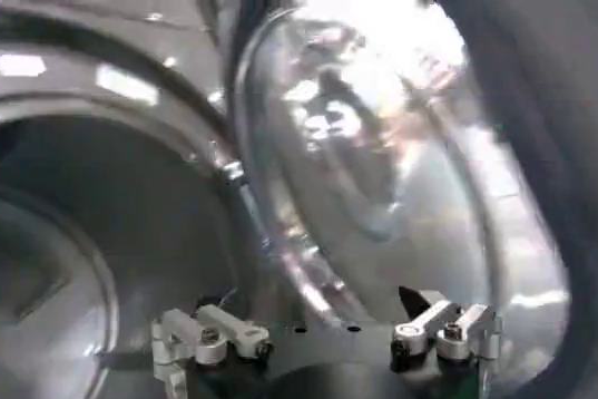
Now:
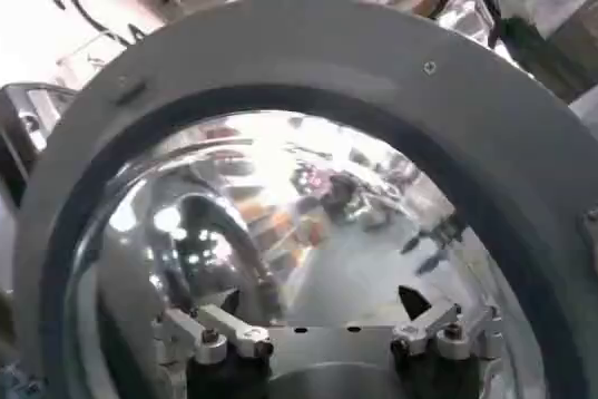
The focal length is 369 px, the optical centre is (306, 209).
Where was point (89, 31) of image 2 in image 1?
out of view
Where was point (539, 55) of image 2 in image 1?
out of view
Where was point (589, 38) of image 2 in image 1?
out of view
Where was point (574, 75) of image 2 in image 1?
out of view
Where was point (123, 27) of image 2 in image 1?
out of view
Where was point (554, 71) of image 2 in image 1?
out of view
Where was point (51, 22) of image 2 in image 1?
out of view
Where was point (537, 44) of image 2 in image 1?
out of view
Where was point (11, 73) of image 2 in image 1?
out of view
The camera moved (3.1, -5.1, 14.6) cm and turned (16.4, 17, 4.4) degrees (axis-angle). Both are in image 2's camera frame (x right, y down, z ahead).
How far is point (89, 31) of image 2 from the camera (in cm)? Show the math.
Match in image 1: out of view, so can't triangulate
Depth ≈ 245.0 cm
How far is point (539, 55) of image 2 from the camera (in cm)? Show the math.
Match in image 1: out of view, so can't triangulate
Depth ≈ 117.2 cm
